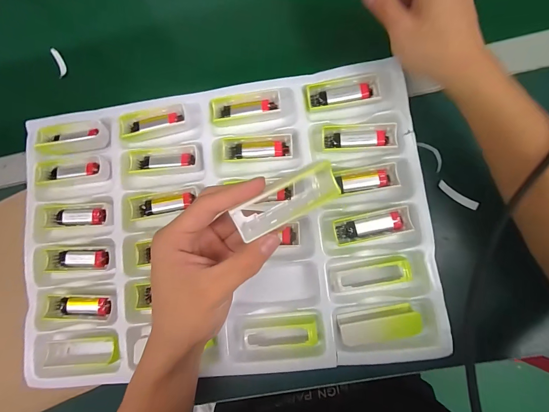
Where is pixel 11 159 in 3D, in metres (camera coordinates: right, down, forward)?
(-0.355, -0.063, 0.394)

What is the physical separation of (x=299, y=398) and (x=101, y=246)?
0.938ft

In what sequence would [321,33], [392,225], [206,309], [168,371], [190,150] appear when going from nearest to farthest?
[206,309]
[168,371]
[392,225]
[190,150]
[321,33]

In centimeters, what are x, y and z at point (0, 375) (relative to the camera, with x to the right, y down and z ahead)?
(-39.1, 24.2, 41.5)

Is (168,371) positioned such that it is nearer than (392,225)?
Yes

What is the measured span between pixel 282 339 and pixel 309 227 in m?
0.128

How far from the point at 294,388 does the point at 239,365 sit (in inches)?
2.81

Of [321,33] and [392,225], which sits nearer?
[392,225]

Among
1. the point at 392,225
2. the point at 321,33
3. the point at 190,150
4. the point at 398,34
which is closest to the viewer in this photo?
the point at 398,34

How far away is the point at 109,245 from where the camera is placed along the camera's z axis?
33.4 cm

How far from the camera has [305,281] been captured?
33.2 cm

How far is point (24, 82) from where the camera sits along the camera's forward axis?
995mm

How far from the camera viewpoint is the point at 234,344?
31.4cm

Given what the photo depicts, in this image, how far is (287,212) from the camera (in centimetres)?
21.5

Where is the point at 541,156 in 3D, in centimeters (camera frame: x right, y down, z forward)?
(21.1, -3.9, 22.9)

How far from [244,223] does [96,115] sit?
26.8cm

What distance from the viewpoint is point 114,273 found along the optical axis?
328mm

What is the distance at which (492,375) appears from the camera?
28.1cm

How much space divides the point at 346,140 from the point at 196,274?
0.723ft

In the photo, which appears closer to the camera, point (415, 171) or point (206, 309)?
point (206, 309)

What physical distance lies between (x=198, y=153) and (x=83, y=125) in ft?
0.501

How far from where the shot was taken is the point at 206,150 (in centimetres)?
33.9

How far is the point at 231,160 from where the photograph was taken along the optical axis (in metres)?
0.337
